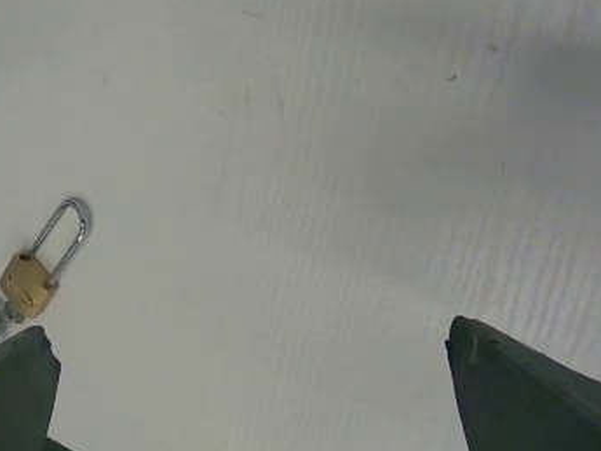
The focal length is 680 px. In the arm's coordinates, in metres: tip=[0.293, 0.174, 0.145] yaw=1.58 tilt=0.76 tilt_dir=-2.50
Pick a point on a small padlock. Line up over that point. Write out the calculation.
Small padlock: pixel (30, 288)
Going straight down, the gripper lands at: (426, 212)
Error right in the image ≈ -0.212 m
Error up in the image ≈ -0.064 m
Image right, in the arm's axes = (cos(yaw), sin(yaw)) = (cos(1.58), sin(1.58)) = (-0.009, 1.000)
Image up, in the arm's axes = (-sin(yaw), cos(yaw)) = (-1.000, -0.009)
Move = error right * image right + error up * image up = -0.212 * (-0.009, 1.000) + (-0.064) * (-1.000, -0.009) = (0.066, -0.211) m
Target = tip + move = (0.293, 0.174) + (0.066, -0.211) = (0.359, -0.037) m
Distance to move = sqrt(0.066^2 + (-0.211)^2) = 0.221 m
Already lined up (within 0.02 m)? 0.221 >= 0.02, so no
